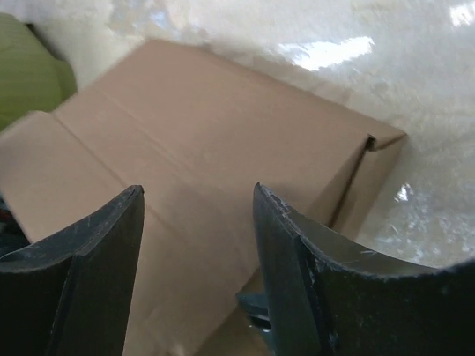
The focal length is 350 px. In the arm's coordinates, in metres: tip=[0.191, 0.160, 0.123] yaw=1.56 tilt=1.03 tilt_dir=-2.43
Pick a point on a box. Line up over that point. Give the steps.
Box: at (181, 122)
Where the gripper would land: (261, 174)
Gap right in the picture ≈ -0.057 m
Gap up in the picture ≈ 0.022 m
Picture right, in the arm's axes = (cos(yaw), sin(yaw)) = (cos(1.56), sin(1.56)) = (0.011, 1.000)
Picture up, in the arm's axes = (-sin(yaw), cos(yaw)) = (-1.000, 0.011)
Move = gap right × picture right + gap up × picture up = -0.057 × (0.011, 1.000) + 0.022 × (-1.000, 0.011) = (-0.023, -0.057) m
Target = tip + move = (0.191, 0.160) + (-0.023, -0.057) = (0.168, 0.103) m
Distance to move = √((-0.023)² + (-0.057)²) = 0.061 m
Lined up to begin with (within 0.02 m)? 0.061 ≥ 0.02, so no
